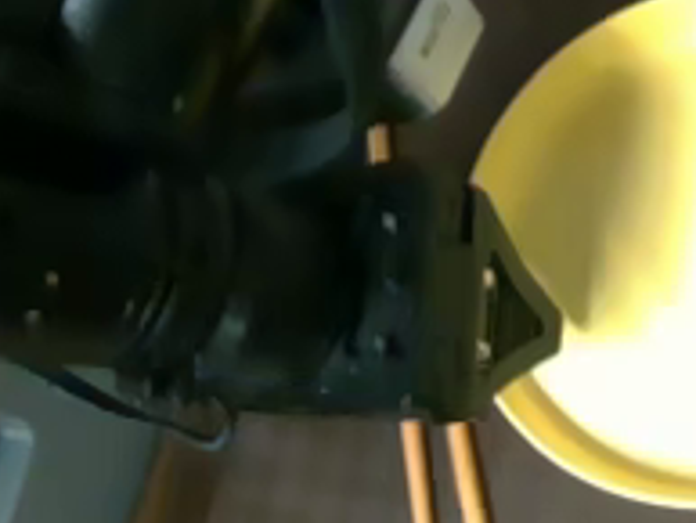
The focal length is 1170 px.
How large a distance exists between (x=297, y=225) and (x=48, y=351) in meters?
0.068

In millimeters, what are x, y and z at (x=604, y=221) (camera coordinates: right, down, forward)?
(92, -15, 415)

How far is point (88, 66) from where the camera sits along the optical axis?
0.775 feet

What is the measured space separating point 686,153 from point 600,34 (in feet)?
0.185

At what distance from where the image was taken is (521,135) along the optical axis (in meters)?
0.432

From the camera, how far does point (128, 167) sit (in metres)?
0.260

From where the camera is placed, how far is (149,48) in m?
0.237

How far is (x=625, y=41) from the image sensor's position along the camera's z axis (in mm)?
427

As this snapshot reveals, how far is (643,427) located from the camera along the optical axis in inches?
15.03

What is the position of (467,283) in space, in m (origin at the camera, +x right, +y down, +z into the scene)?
(0.032, 0.006, 0.310)

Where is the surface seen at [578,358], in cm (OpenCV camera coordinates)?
(8.1, 3.4, 40.1)

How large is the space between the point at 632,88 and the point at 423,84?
12.4cm

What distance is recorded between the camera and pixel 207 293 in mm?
274

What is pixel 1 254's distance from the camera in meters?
0.239

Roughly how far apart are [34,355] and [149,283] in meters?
0.027

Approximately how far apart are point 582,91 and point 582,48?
16mm

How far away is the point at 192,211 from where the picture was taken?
27.0 centimetres

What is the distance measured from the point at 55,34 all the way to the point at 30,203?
0.109 ft
